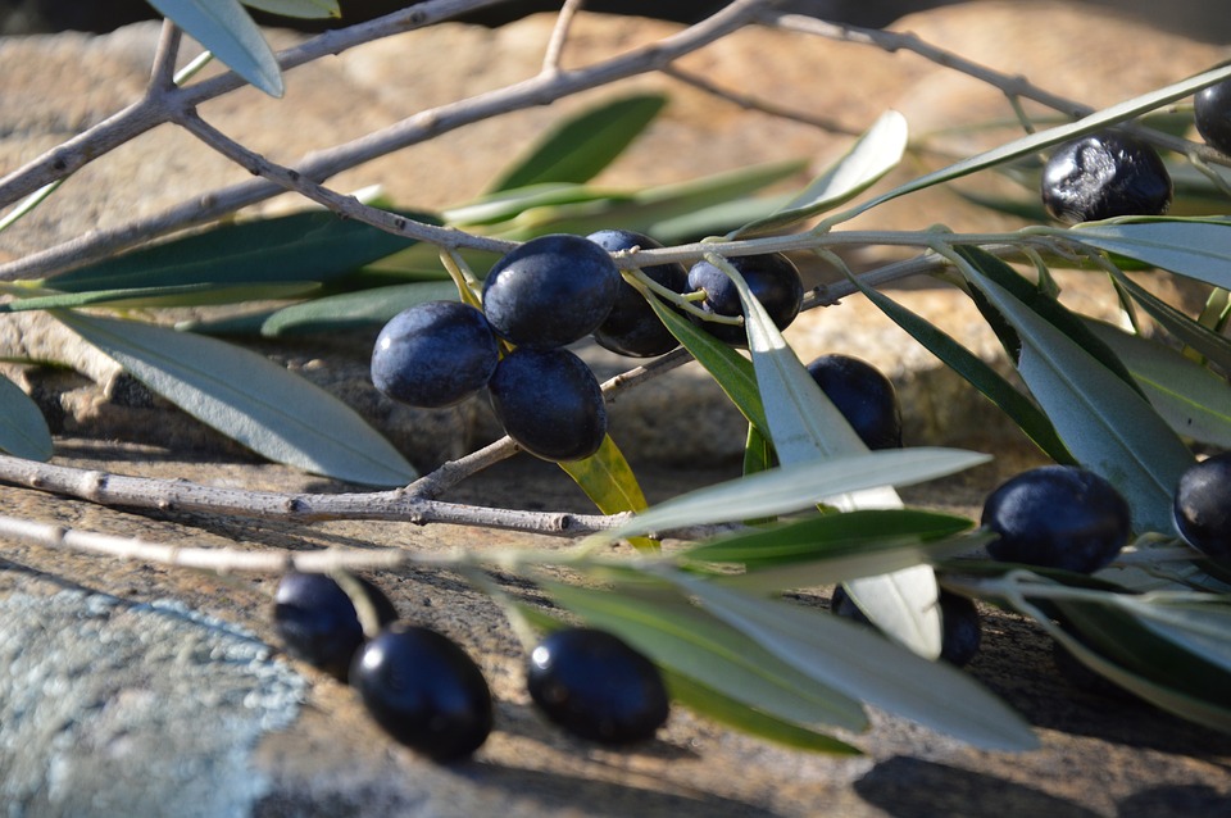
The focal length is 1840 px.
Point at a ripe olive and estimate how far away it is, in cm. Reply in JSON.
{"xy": [596, 686], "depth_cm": 18.9}
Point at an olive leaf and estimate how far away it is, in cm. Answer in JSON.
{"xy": [834, 439], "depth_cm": 21.7}
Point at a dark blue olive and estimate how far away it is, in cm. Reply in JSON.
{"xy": [1057, 519], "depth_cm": 20.3}
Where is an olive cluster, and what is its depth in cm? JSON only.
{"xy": [545, 326], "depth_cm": 21.8}
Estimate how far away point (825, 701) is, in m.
0.19
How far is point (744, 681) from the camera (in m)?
0.19
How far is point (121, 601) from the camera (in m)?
0.21
